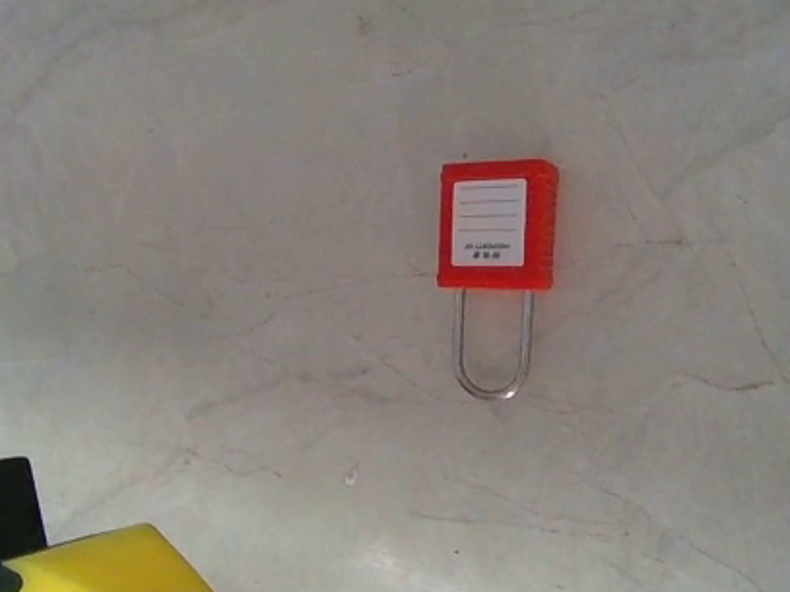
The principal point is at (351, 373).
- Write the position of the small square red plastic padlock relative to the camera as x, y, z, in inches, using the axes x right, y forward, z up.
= (2.0, 10.6, 2.3)
